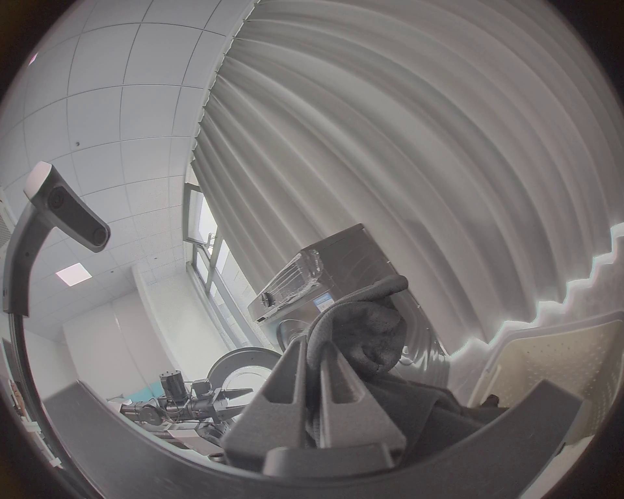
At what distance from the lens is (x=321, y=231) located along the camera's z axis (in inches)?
37.89

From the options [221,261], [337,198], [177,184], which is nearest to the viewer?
[337,198]

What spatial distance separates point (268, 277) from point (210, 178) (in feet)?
3.948

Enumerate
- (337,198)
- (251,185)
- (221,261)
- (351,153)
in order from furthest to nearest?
(221,261)
(251,185)
(337,198)
(351,153)

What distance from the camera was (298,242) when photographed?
1065 mm

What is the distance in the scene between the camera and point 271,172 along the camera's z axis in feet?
3.470

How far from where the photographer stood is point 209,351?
3.039 m

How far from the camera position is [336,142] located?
0.719 meters

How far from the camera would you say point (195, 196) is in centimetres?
218.5

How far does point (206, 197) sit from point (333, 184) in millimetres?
1555

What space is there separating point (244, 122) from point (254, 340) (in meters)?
2.943

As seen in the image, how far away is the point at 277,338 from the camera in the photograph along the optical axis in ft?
2.329

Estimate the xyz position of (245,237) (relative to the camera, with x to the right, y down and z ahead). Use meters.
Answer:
(-0.570, -0.098, 1.380)

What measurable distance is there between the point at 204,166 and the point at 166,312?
11.208ft

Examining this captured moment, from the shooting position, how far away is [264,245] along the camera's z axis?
1258mm

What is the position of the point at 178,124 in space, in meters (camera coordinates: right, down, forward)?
(-1.505, -1.409, 1.303)

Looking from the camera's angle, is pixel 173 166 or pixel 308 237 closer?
pixel 308 237

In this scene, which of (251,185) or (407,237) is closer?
(407,237)

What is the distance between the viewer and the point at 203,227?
2.606 m

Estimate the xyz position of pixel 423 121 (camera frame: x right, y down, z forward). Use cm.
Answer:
(40.3, -46.4, 44.8)

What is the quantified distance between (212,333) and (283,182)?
394.4cm

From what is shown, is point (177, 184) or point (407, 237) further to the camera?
point (177, 184)

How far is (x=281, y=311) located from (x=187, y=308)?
4.043 meters
